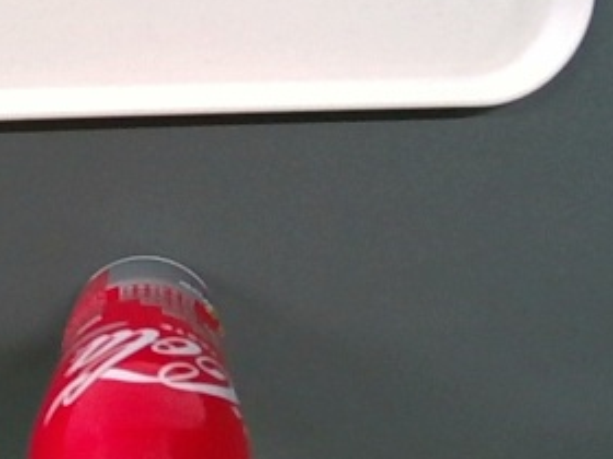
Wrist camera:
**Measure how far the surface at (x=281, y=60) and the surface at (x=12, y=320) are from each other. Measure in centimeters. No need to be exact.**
About 13 centimeters.

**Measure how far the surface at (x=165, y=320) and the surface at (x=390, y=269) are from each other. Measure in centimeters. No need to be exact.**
About 11 centimeters.

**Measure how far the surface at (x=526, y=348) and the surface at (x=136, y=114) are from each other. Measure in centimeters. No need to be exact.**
About 17 centimeters.

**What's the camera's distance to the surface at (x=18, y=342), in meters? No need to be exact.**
Roughly 0.28 meters from the viewpoint.

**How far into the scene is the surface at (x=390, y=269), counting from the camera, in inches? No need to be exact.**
12 inches from the camera.

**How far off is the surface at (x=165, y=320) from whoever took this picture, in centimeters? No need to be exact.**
I'd estimate 21 centimeters.

